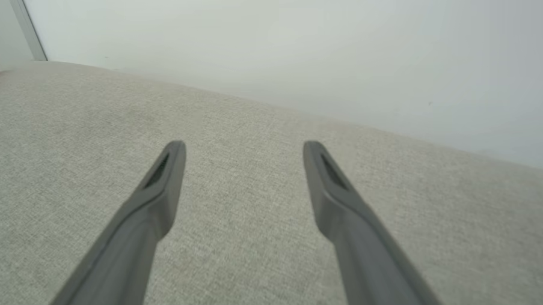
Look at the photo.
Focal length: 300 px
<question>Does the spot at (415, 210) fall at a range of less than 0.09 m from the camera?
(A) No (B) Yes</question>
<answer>(A)</answer>
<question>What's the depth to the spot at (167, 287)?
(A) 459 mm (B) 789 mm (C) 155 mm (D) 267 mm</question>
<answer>(C)</answer>
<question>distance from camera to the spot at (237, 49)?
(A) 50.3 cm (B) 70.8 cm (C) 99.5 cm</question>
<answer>(A)</answer>
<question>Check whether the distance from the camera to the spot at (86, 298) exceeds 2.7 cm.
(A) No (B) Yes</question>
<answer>(B)</answer>
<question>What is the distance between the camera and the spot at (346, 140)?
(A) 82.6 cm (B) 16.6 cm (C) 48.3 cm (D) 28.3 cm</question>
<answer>(D)</answer>
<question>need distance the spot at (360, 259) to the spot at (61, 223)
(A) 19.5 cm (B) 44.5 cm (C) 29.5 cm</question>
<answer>(A)</answer>
